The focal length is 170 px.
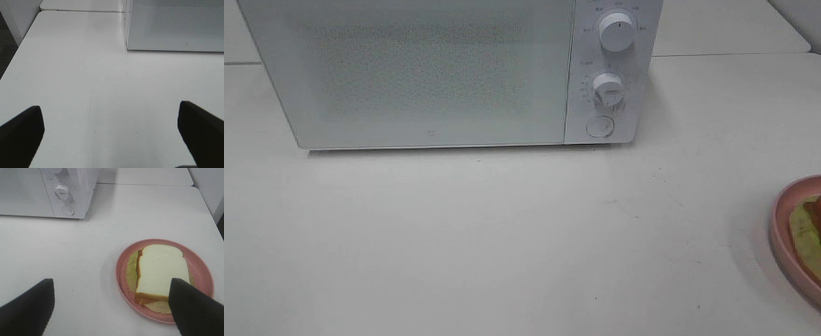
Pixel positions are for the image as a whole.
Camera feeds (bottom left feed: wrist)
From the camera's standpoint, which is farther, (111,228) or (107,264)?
(111,228)

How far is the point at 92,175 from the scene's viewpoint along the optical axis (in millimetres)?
599

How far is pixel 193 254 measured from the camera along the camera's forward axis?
0.421 metres

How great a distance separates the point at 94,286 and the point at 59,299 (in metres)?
0.080

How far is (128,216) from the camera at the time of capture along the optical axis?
568mm

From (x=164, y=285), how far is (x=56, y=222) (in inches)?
14.72

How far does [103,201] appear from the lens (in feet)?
2.050

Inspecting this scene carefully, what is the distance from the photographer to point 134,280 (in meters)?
0.382

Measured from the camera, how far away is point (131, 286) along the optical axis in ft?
1.235

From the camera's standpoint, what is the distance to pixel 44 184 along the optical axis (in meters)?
0.458

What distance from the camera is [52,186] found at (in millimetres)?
460

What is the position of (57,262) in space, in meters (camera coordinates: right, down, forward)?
(-0.137, 0.044, 0.446)

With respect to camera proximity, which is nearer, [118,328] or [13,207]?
[118,328]

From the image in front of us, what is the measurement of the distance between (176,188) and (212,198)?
0.492 feet

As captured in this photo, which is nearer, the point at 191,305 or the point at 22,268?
the point at 191,305

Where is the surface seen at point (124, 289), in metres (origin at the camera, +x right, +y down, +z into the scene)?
(0.028, 0.099, 0.389)

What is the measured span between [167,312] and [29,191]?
453 millimetres
